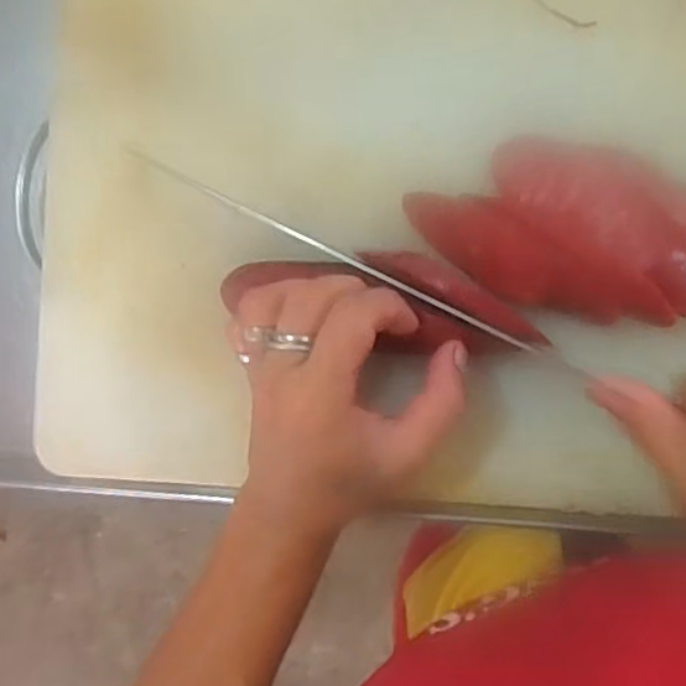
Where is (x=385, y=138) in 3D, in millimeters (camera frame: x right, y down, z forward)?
(22, -103, 366)

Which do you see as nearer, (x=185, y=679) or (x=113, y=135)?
(x=185, y=679)

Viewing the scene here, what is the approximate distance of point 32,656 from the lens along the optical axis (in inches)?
54.10

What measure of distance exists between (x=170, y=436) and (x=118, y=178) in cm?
13.9

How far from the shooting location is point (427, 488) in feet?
1.183

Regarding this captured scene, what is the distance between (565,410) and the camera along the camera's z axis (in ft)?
1.156

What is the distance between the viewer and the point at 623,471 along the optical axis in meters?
0.343

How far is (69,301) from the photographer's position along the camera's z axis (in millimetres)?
400

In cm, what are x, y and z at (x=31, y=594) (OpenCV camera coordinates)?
(-55.9, 45.3, 137.5)

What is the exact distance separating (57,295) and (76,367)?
4.0cm

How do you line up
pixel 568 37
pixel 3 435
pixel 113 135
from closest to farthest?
1. pixel 568 37
2. pixel 113 135
3. pixel 3 435

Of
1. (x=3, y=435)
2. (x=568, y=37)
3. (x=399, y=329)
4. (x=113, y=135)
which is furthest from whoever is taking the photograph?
(x=3, y=435)

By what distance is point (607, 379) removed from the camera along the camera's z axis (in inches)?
11.90

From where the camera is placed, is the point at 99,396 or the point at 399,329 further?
the point at 99,396

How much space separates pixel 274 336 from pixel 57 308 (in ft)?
0.514

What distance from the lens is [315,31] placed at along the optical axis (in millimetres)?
378

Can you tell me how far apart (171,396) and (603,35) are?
0.283 metres

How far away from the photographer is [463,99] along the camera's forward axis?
0.359 metres

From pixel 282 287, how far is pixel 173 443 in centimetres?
13.1

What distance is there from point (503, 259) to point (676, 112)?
11.1cm

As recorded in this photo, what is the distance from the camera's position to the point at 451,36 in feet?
1.187

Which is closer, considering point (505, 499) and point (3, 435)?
point (505, 499)

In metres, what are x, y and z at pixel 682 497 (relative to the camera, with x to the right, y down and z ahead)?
(0.131, 0.059, 0.281)
